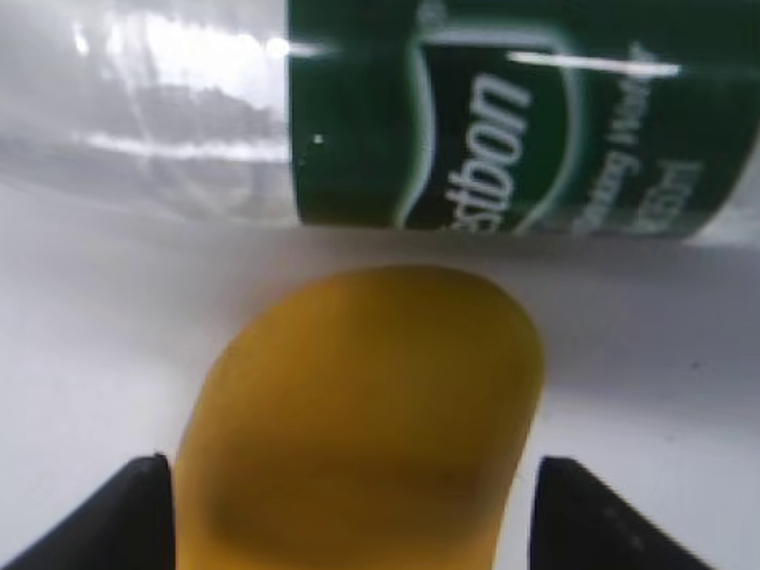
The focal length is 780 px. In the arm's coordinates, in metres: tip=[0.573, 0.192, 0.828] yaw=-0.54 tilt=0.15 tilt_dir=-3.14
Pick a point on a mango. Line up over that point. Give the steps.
Mango: pixel (364, 430)
Going straight down, the gripper lands at: (358, 452)
Error right in the picture ≈ 0.002 m
Error up in the picture ≈ 0.003 m
Picture right, in the arm's axes = (cos(yaw), sin(yaw)) = (cos(-0.54), sin(-0.54)) = (0.858, -0.514)
Picture up, in the arm's axes = (-sin(yaw), cos(yaw)) = (0.514, 0.858)
Move = error right · picture right + error up · picture up = 0.002 · (0.858, -0.514) + 0.003 · (0.514, 0.858) = (0.003, 0.002) m
New position = tip + move = (0.573, 0.192) + (0.003, 0.002) = (0.576, 0.194) m
Distance to move = √(0.003² + 0.002²) = 0.004 m
Lined up before moving (within 0.02 m)? 0.004 < 0.02, so yes
